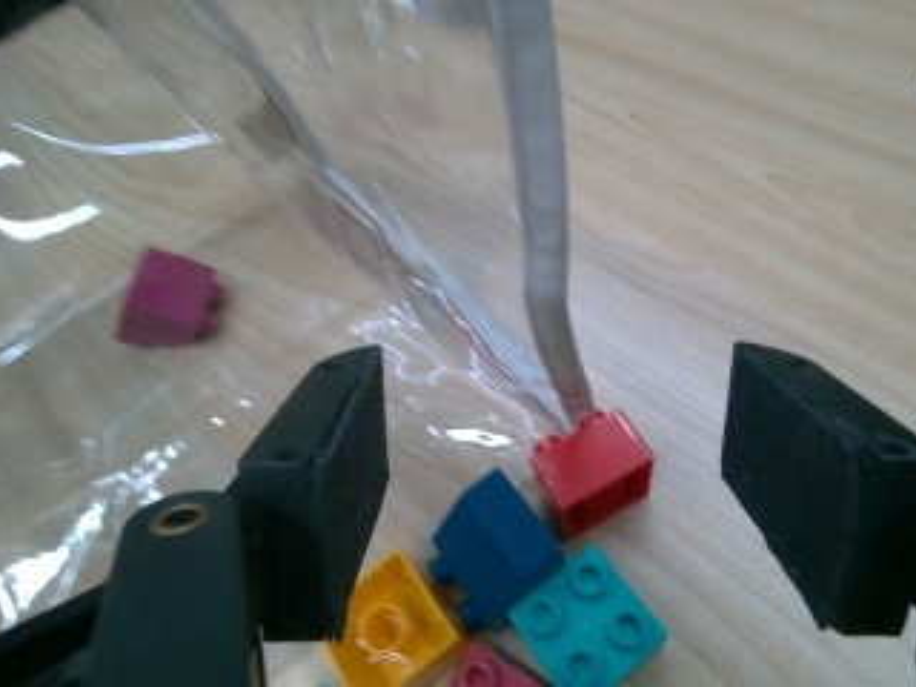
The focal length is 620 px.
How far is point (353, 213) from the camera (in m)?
0.294
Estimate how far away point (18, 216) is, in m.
0.332
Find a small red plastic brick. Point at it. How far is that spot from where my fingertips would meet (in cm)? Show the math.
Where the fingertips would meet: pixel (552, 380), depth ≈ 11.2 cm
Small red plastic brick: pixel (593, 465), depth ≈ 17.9 cm
Ahead = object depth - fingertip depth = 17.9 - 11.2 = 6.7 cm
Right of the fingertips ≈ 1.7 cm
Down from the fingertips ≈ 2.8 cm
Distance = √(ahead² + right² + down²) = √(6.7² + 1.7² + 2.8²) = 7.5 cm
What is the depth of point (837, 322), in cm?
22.6
